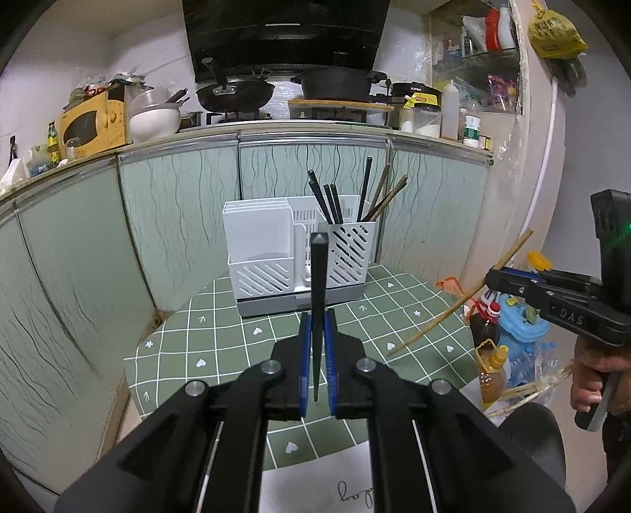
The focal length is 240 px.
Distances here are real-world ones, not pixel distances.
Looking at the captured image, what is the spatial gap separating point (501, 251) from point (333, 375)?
3.041ft

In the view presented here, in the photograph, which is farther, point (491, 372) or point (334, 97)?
point (334, 97)

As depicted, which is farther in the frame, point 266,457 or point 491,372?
point 491,372

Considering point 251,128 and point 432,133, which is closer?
point 251,128

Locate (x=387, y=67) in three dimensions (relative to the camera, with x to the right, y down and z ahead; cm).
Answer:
(39.2, -104.3, 95.4)

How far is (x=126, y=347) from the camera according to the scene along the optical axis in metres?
0.64

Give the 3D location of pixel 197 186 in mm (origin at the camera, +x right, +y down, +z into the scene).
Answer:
(-365, -233, 665)

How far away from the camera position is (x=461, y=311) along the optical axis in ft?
1.45

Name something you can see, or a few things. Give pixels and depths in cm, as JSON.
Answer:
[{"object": "glossy black chopstick", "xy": [318, 300], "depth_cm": 10.3}, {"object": "matt white plastic rack", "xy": [300, 253], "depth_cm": 38.4}, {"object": "smooth green checked cloth", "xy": [221, 336], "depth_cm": 36.8}]

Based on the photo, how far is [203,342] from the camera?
1.145 feet

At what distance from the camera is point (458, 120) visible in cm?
67.5

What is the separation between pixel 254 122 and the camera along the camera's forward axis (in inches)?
25.13

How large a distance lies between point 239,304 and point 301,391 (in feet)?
1.11

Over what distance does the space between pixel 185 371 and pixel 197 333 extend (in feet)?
0.26

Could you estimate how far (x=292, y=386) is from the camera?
7.3 centimetres

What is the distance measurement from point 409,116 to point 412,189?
295mm

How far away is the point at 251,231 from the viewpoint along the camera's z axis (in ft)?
1.19

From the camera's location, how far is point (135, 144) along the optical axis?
0.56 m
